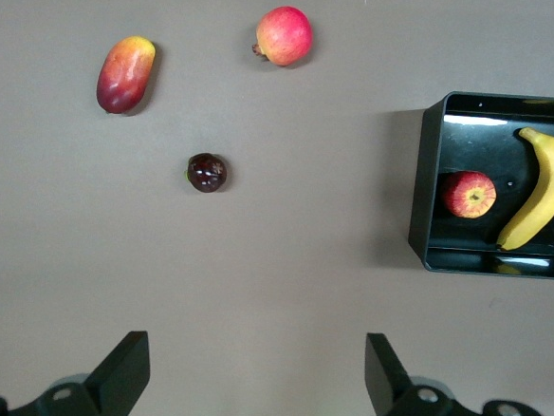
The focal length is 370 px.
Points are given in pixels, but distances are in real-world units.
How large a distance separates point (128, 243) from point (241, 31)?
1.283 ft

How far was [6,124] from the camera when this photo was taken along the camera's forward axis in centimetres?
60.5

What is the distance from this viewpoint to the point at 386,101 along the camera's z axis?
0.572 meters

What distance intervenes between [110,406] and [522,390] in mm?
755

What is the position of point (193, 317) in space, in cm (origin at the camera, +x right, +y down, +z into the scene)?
(-14.8, 19.3, 64.3)

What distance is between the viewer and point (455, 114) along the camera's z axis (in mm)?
570

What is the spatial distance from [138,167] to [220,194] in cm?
14.3

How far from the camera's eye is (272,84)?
57.6cm

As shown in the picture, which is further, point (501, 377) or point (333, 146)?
point (501, 377)

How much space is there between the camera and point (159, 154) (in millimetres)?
602

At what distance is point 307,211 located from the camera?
60.4cm

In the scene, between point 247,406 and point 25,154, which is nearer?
point 25,154

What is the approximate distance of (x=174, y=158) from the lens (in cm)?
60.2

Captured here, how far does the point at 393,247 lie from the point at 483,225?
150 mm

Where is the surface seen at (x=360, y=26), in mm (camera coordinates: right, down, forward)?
(127, -275, 557)

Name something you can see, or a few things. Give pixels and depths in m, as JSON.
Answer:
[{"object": "apple", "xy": [470, 195], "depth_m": 0.524}, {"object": "banana", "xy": [539, 184], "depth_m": 0.559}, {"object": "box", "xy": [420, 191], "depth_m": 0.555}]

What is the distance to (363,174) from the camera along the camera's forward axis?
23.28 inches
